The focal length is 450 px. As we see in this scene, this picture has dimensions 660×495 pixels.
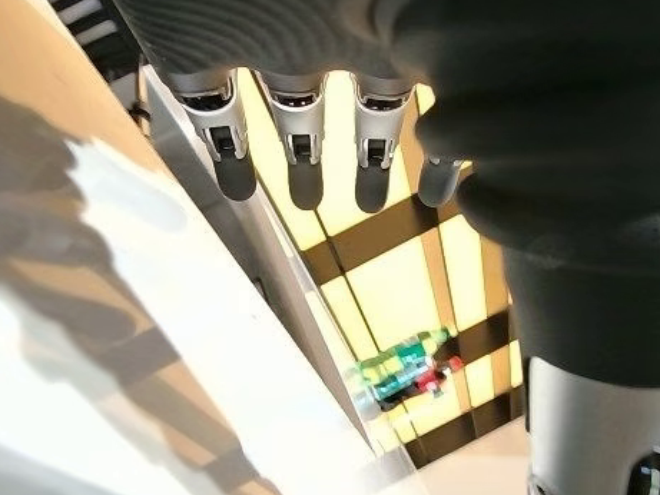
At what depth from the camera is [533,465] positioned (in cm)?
10.4

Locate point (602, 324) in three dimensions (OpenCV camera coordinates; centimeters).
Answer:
(4.1, 1.2, 6.7)

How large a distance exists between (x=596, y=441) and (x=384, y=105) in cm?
11.4

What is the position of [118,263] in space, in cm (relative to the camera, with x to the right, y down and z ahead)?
(-3.5, 0.3, 7.3)

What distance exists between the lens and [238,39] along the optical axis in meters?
0.09

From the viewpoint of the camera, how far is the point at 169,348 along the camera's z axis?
74 mm

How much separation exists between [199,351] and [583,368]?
68mm

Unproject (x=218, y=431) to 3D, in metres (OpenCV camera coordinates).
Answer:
(-0.019, 0.032, 0.075)

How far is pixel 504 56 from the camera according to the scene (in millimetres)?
57

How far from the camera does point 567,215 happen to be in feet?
0.20

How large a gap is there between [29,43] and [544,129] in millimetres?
86

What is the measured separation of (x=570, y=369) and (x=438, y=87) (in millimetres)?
52

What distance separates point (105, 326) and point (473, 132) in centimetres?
5.8

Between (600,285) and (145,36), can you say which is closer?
(600,285)

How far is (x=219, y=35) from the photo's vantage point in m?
0.09

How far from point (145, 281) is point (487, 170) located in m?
0.06

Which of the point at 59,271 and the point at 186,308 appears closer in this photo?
the point at 59,271

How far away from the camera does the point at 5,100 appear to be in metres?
0.07

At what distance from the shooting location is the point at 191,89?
4.61 inches

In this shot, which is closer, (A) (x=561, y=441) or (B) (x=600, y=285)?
(B) (x=600, y=285)

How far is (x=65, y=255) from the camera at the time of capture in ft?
0.20
